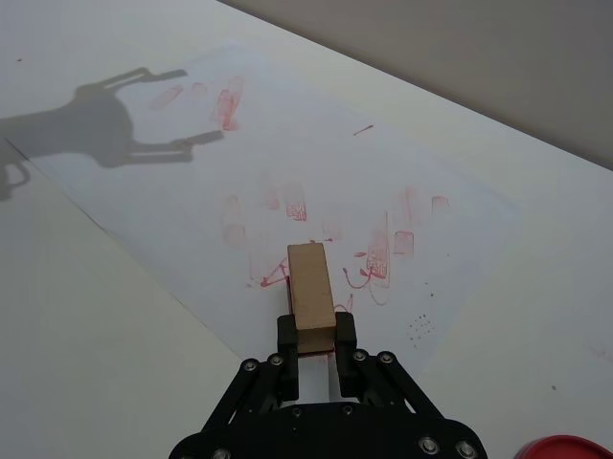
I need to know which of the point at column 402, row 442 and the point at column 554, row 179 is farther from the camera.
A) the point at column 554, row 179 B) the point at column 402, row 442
A
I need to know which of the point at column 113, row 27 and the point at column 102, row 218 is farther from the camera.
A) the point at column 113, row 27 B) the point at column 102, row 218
A
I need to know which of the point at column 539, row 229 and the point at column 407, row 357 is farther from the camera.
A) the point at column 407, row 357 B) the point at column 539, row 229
B
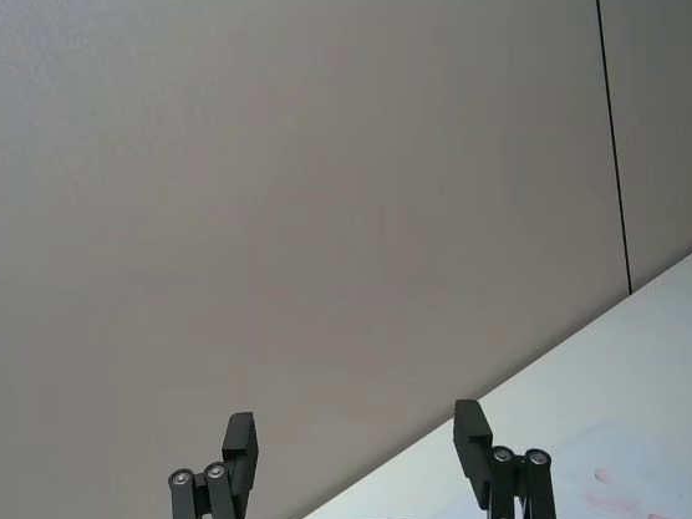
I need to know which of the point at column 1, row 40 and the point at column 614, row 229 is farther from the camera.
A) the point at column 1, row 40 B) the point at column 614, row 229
B
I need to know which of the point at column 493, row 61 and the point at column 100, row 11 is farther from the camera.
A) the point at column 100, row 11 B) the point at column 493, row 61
B
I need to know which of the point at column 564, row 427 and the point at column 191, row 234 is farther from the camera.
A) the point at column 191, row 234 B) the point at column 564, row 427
B
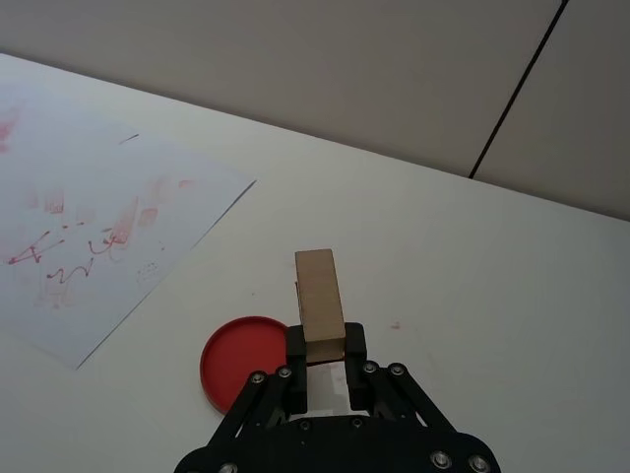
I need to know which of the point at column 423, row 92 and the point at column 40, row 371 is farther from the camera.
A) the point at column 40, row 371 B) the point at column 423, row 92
B
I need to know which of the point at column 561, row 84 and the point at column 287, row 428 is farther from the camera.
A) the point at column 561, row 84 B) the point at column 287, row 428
A
